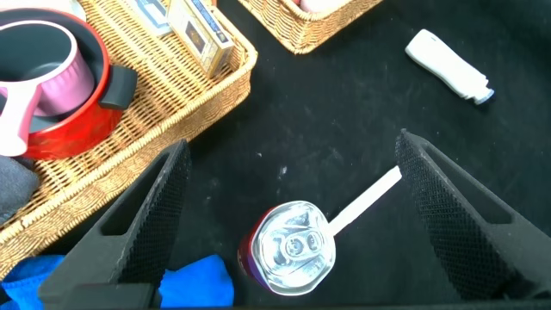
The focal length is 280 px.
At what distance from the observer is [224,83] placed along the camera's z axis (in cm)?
29.3

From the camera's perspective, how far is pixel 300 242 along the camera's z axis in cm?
16.8

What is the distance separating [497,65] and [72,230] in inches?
25.85

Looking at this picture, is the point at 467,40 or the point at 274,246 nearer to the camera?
the point at 274,246

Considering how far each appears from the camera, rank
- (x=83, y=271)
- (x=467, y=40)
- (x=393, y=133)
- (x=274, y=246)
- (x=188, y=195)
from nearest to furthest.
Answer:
1. (x=83, y=271)
2. (x=274, y=246)
3. (x=188, y=195)
4. (x=393, y=133)
5. (x=467, y=40)

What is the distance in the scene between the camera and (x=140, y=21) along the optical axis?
37.1 cm

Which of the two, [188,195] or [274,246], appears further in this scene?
[188,195]

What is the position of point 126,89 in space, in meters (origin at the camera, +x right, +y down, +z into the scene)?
(-0.139, -0.062, 0.269)

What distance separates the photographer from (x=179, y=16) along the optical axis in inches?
13.02

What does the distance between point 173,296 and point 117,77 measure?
0.689ft

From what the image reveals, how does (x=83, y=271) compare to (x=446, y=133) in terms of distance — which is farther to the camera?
(x=446, y=133)

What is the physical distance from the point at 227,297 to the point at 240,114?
21.1 cm

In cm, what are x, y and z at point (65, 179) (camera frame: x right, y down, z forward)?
(-21.3, 2.7, 28.7)

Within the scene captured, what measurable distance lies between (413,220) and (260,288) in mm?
206

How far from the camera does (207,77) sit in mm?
357

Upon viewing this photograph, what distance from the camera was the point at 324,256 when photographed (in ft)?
0.553

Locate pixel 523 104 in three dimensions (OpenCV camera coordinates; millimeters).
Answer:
(411, -80, 446)

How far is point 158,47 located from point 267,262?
0.320m

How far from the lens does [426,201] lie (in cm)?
9.9

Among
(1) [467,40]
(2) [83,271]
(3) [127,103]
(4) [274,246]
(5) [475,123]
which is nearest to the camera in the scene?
(2) [83,271]

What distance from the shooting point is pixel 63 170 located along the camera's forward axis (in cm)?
29.0

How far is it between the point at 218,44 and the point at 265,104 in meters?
0.098

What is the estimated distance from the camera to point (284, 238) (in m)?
0.167
